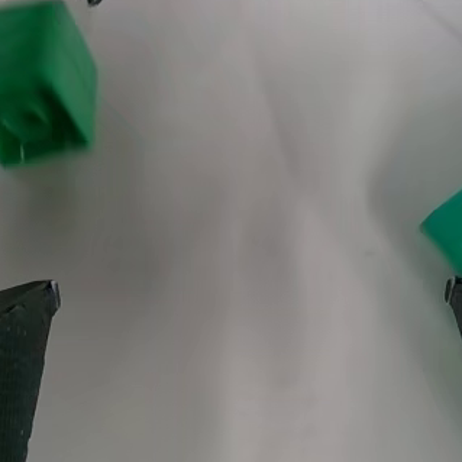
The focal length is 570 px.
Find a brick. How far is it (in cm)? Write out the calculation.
Pixel: (22, 80)
Opposite edges: (3, 5), (40, 159)
Size in pixels = √((40 − 3)² + (159 − 5)²) = 158 px
Actual size ≈ 5.0 cm
Depth = focal length × actual size ÷ size in pixels = 570 × 5.0 ÷ 158 = 18.0 cm
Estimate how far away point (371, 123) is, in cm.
25.4
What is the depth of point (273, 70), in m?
0.257
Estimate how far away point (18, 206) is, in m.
0.188
